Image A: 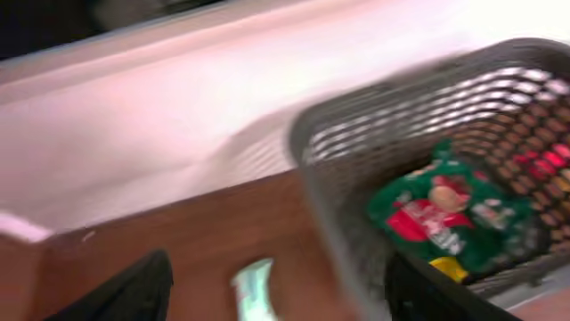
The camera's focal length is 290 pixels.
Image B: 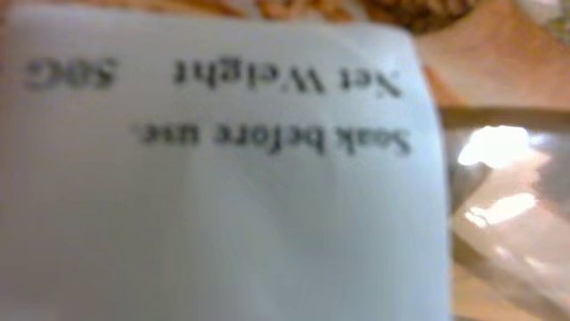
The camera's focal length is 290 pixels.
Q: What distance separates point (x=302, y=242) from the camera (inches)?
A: 2.3 inches from the camera.
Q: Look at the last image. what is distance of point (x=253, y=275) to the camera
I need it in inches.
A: I'd estimate 2.2 inches.
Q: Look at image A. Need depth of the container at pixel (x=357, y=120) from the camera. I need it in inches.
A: About 17.6 inches.
